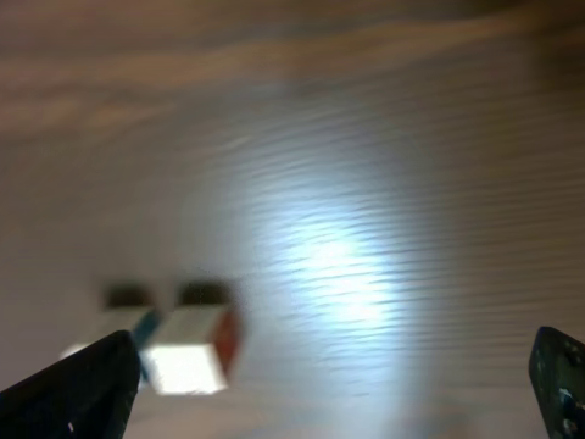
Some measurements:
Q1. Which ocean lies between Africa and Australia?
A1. The Indian Ocean

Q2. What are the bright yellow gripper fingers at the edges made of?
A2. The gripper fingers are black rather than yellow, and their material isn't clear from the photo.

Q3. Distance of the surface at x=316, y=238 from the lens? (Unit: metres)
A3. 0.179

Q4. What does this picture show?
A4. A blurry view of a brownish wood-look surface with a bright bluish-white glare, two small blocks near the lower left, and dark gripper fingers at the bottom corners.

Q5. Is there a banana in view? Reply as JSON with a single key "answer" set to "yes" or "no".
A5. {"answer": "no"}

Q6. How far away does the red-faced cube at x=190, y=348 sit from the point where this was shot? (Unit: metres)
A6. 0.184

